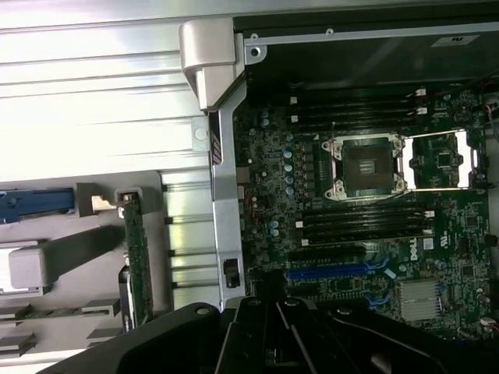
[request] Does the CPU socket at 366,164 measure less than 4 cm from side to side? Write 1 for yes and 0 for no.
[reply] 0
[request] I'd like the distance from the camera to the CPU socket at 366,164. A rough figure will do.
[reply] 35 cm.
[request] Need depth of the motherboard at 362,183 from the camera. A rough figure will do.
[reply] 35 cm.
